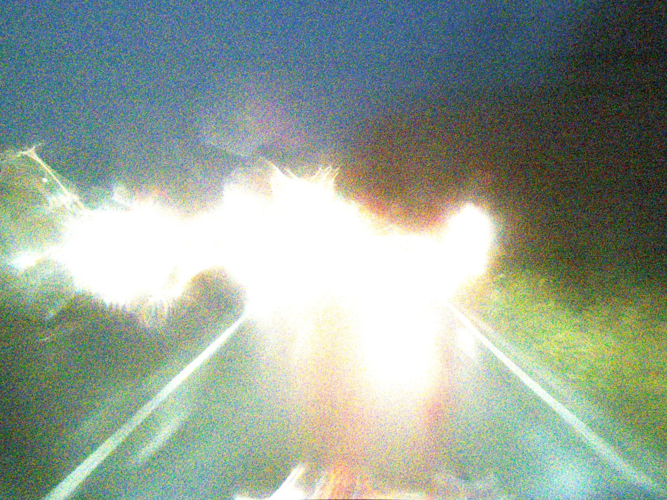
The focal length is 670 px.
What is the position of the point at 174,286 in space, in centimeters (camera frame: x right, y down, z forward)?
(-648, 140, 2762)

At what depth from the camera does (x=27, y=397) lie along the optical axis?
7.14m

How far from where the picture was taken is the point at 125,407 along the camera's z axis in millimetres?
6641

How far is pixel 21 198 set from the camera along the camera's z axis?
118 ft

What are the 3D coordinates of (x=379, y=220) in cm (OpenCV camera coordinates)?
(111, -69, 1628)

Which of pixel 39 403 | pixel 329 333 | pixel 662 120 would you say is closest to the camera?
pixel 39 403

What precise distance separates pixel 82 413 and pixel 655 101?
1960 centimetres

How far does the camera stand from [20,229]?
35830 mm

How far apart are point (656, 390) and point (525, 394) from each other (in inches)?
53.0

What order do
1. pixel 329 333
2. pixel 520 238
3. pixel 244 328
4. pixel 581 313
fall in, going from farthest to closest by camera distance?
1. pixel 520 238
2. pixel 329 333
3. pixel 244 328
4. pixel 581 313

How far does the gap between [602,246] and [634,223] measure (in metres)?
1.49

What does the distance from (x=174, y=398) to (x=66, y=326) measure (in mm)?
7804

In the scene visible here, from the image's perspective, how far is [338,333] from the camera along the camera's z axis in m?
16.1

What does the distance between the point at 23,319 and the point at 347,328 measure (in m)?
7.08

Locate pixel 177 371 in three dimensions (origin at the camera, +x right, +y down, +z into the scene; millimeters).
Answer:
(-1909, 1420, 8317)

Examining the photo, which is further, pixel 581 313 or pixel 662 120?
pixel 662 120

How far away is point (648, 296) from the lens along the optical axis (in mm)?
11051

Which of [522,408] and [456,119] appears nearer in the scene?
[522,408]

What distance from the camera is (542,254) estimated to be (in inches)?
1040

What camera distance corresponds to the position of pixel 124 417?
6.36 m

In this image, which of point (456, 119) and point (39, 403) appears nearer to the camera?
point (39, 403)

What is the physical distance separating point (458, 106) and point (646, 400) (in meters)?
26.8

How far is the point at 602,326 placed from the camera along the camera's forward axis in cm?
1103
